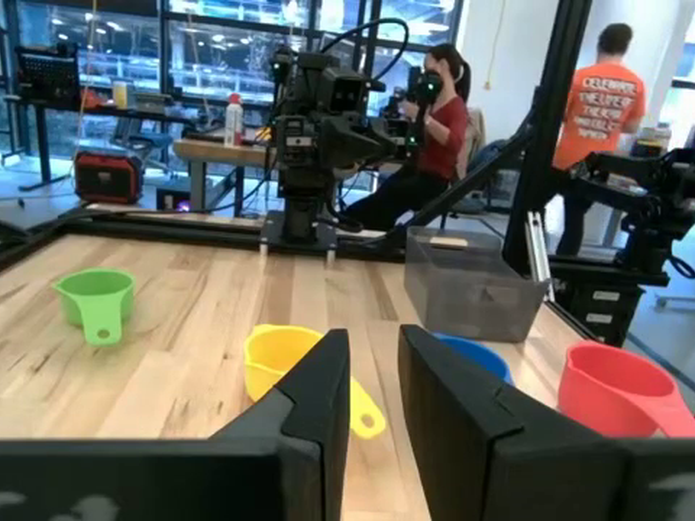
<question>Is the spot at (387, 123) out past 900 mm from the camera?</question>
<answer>No</answer>
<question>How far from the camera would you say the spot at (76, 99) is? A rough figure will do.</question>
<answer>3156 mm</answer>
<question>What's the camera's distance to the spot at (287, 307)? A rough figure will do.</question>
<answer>564 mm</answer>
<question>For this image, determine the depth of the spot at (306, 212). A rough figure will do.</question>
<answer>746 mm</answer>
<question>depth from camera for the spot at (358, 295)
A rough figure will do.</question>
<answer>626 mm</answer>
